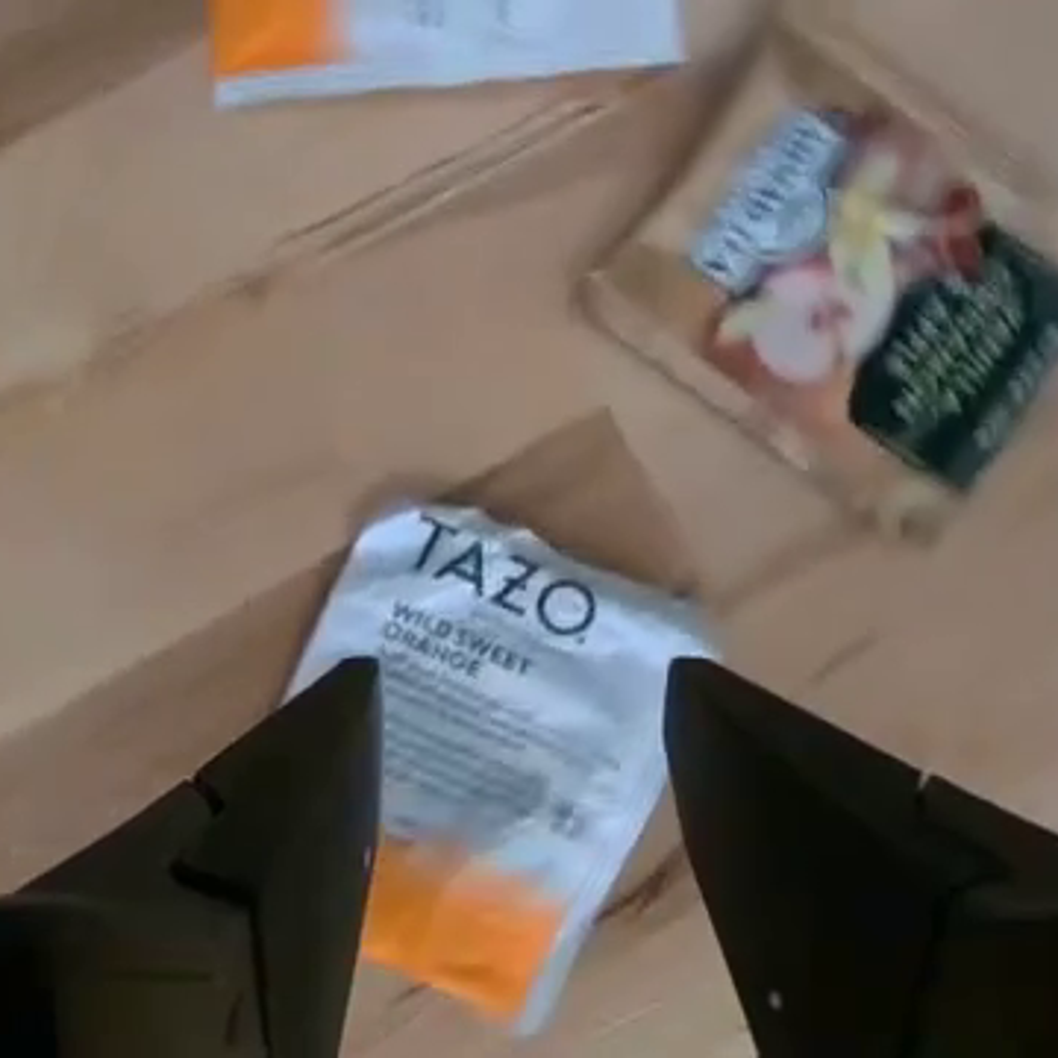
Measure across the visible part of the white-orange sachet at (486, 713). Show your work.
Real span ≈ 7.8 cm
Endpoints: (371, 960), (562, 553)
Span in pixels = √((562 − 371)² + (960 − 553)²) = 450 px
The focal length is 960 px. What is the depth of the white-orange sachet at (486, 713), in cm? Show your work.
Distance from the camera = focal length × real span ÷ span in pixels = 960 × 7.8 ÷ 450 = 16.6 cm
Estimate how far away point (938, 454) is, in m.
0.173
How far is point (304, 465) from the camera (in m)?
0.166
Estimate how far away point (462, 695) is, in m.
0.167
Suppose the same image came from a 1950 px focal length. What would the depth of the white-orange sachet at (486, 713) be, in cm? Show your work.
Distance from the camera = focal length × real span ÷ span in pixels = 1950 × 7.8 ÷ 450 = 33.8 cm
